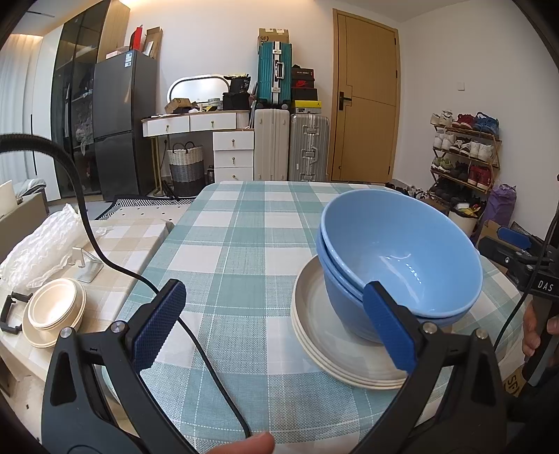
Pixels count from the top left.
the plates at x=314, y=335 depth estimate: 20.9 centimetres
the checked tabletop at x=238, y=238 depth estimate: 42.5 centimetres
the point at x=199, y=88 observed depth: 188.5 centimetres
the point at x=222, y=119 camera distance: 181.6 centimetres
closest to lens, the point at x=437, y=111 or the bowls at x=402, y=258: the bowls at x=402, y=258
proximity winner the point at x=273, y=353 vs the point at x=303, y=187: the point at x=273, y=353
